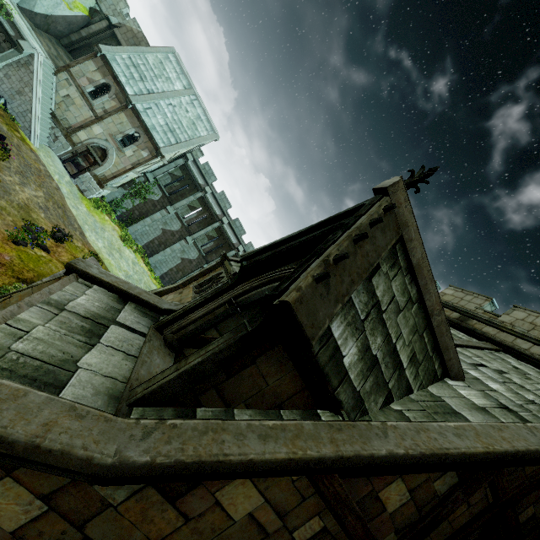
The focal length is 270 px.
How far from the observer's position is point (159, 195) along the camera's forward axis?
1128 inches

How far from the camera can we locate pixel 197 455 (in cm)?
282

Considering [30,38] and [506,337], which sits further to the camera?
[30,38]

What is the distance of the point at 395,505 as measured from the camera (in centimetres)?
412

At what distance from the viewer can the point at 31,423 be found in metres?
2.44

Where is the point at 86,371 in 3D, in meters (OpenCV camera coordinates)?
(-2.47, 1.37, 3.64)

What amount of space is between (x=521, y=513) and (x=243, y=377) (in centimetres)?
621

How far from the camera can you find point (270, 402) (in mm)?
4062

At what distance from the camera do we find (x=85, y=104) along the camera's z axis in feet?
71.2

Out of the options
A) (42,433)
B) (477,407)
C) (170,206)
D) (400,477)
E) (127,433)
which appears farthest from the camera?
(170,206)

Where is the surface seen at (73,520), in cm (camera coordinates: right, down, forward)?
(-205, 261, 282)

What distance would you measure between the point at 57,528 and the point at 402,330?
218 inches

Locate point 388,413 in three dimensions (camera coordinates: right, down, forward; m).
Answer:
(2.01, 2.43, 4.59)

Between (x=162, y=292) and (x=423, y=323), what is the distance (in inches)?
526

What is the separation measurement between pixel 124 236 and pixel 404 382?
2650cm

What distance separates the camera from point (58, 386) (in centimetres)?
320

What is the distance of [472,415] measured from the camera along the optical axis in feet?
16.7

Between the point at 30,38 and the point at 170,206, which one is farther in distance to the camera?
the point at 170,206

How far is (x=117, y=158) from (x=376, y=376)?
86.2 ft

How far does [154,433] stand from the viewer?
117 inches

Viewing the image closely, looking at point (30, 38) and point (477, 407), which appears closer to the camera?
point (477, 407)

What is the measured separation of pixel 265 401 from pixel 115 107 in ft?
88.5

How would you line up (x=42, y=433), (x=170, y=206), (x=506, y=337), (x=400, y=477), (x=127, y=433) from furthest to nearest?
1. (x=170, y=206)
2. (x=506, y=337)
3. (x=400, y=477)
4. (x=127, y=433)
5. (x=42, y=433)
